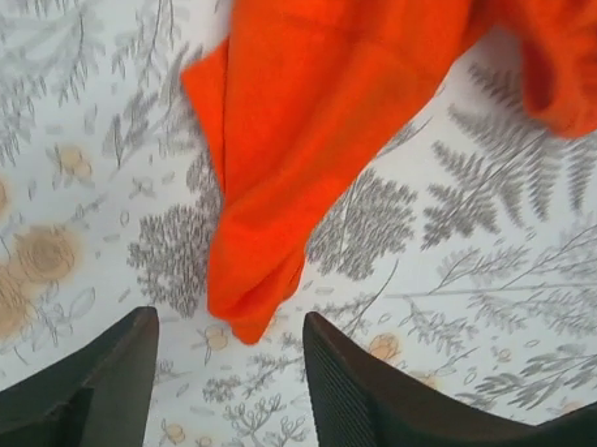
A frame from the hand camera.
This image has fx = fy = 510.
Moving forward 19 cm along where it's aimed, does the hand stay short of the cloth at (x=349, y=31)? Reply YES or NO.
NO
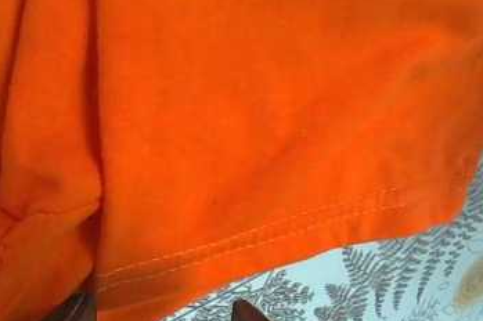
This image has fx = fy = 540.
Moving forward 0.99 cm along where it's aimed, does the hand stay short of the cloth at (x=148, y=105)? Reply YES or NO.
YES
